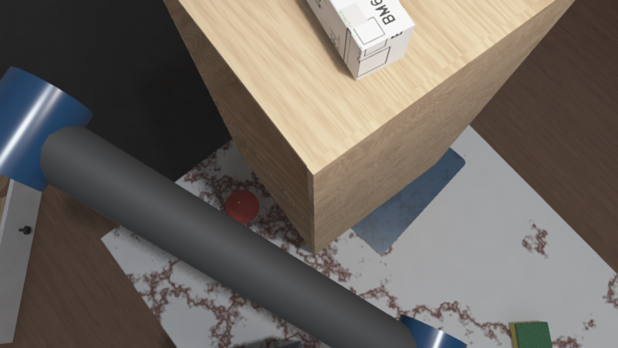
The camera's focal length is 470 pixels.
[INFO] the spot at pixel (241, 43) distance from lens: 14.2 inches
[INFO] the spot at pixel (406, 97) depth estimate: 13.6 inches
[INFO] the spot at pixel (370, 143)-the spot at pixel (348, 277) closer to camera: the spot at pixel (370, 143)
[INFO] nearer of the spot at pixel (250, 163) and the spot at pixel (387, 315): the spot at pixel (387, 315)
